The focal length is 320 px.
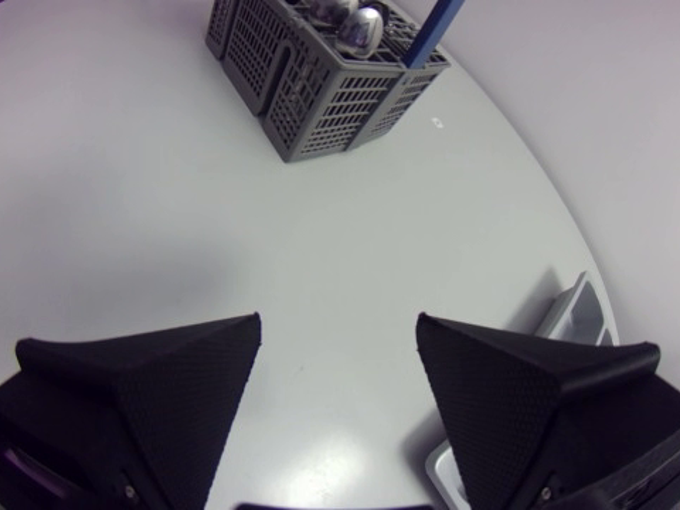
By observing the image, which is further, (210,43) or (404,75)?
(210,43)

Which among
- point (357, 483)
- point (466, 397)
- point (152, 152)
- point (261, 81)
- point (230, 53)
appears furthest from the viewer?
point (230, 53)

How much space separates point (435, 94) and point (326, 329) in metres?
0.418

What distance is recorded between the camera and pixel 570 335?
37.6cm

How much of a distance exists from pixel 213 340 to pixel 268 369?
14.3 cm

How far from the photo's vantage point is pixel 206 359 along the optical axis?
7.5 centimetres

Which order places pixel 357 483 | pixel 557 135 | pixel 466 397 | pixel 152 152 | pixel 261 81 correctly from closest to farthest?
pixel 466 397, pixel 357 483, pixel 152 152, pixel 261 81, pixel 557 135

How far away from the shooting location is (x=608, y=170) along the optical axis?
452 mm

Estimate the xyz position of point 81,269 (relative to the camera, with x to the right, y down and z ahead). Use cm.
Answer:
(-18.1, 1.3, 17.3)

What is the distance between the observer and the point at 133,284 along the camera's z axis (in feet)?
0.619

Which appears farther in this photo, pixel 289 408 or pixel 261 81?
pixel 261 81

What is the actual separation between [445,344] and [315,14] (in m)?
0.219

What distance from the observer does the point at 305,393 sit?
0.700ft

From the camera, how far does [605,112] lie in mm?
406

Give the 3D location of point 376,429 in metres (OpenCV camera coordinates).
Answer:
(0.027, 0.136, 0.223)

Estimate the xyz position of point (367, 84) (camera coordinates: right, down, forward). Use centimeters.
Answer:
(2.0, -12.6, 21.4)

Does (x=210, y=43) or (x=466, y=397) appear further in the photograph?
(x=210, y=43)

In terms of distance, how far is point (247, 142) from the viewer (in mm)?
271

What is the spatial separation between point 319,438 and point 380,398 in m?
0.058

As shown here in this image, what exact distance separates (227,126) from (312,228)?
0.126 meters

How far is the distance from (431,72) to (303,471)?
13.23 inches

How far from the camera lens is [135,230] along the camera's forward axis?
20.1 centimetres

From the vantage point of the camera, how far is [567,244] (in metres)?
0.479
